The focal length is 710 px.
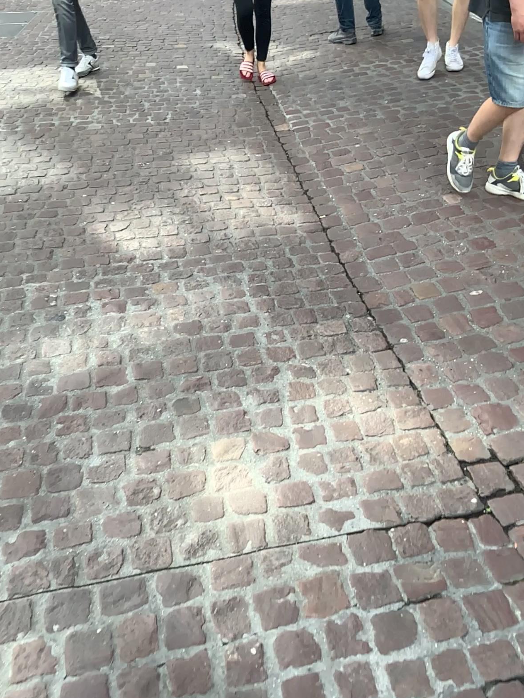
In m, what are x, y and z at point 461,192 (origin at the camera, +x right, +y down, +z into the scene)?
(0.90, -0.71, 3.20)

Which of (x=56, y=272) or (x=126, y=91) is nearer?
(x=56, y=272)

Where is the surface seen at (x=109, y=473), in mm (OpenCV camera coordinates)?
(-413, 337, 1953)

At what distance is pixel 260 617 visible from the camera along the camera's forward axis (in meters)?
1.59

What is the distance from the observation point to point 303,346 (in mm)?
2404

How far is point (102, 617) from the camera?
160 centimetres

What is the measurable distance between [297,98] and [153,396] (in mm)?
3066

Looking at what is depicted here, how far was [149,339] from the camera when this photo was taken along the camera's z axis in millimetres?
2455

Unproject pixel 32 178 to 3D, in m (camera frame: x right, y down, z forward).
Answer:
(-1.17, -0.87, 3.63)

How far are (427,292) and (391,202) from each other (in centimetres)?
76

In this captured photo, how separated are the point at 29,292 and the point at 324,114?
7.73 feet

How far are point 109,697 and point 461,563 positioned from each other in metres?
0.83

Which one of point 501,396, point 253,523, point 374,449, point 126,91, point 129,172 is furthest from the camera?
point 126,91

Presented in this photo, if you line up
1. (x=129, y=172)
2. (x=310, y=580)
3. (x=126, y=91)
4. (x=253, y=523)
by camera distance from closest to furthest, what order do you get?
(x=310, y=580), (x=253, y=523), (x=129, y=172), (x=126, y=91)

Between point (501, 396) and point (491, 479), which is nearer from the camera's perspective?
point (491, 479)

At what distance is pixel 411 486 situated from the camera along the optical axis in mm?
1880

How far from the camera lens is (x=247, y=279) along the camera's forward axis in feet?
9.09

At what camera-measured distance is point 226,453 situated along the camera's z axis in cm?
201

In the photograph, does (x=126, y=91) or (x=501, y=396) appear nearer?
(x=501, y=396)

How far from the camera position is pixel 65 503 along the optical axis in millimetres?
1867

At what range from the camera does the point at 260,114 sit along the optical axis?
4389 millimetres

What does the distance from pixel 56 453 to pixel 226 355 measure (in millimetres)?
637

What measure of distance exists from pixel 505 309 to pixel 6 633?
1.82 metres
